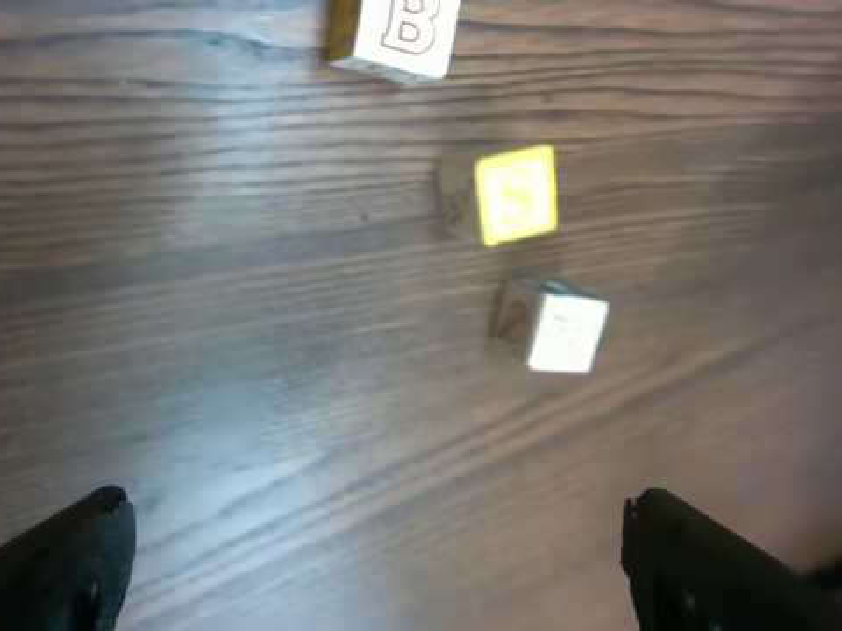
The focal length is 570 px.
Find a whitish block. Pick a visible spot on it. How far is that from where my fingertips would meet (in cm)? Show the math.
Where the fingertips would meet: pixel (368, 518), depth ≈ 9.5 cm
Whitish block: pixel (553, 318), depth ≈ 21.7 cm
Ahead = object depth − fingertip depth = 21.7 − 9.5 = 12.2 cm
Right of the fingertips ≈ 6.9 cm
Down from the fingertips ≈ -3.3 cm
Total distance = √(ahead² + right² + down²) = √(12.2² + 6.9² + (-3.3)²) = 14.4 cm
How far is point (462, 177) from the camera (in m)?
0.196
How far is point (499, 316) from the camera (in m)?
0.242
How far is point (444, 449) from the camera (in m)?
0.256
